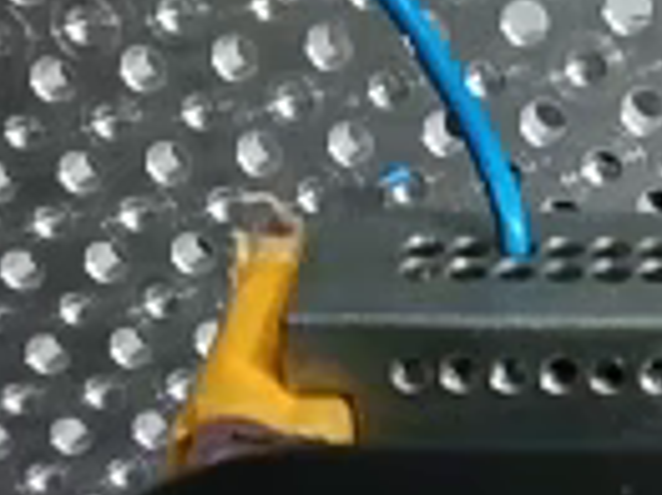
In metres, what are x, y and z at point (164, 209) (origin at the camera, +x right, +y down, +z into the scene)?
(-0.035, -0.008, 0.326)

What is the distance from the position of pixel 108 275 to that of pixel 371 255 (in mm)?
218

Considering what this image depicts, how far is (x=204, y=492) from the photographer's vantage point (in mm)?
89

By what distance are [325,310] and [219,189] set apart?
0.203 meters

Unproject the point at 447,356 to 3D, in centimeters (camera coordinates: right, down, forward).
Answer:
(0.9, 0.8, 11.8)

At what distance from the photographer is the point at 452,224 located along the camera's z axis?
0.420ft

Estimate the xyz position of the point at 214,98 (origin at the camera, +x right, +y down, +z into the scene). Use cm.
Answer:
(-2.3, -3.0, 31.3)

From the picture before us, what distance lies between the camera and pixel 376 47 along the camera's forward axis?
11.69 inches

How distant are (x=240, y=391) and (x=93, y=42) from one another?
0.208m

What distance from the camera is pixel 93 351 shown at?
345 mm

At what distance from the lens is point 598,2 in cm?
27.9

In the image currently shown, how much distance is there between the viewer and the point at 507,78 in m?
0.291

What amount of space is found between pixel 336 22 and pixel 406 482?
21.8cm

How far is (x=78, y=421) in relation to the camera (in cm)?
35.7

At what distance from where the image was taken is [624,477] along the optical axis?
0.282 feet

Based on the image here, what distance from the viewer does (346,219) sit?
13.0 centimetres
